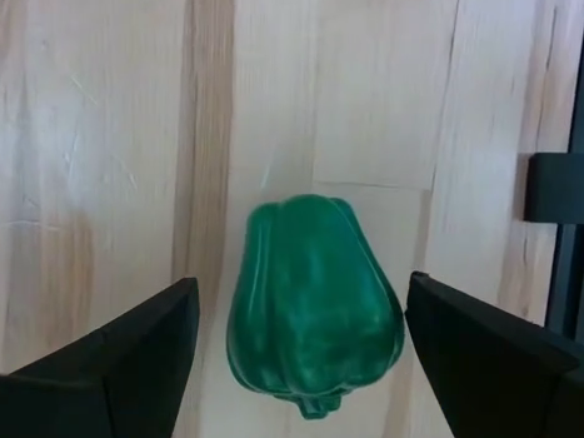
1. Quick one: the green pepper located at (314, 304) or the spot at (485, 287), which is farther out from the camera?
Farther: the spot at (485, 287)
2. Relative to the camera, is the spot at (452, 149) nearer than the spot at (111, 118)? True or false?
false
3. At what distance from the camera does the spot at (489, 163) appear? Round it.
Roughly 15 cm.
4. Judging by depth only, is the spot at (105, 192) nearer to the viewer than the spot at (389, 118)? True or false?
true
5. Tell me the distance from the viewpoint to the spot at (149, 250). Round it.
About 12 cm.
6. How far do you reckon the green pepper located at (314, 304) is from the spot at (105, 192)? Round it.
7 cm or so.
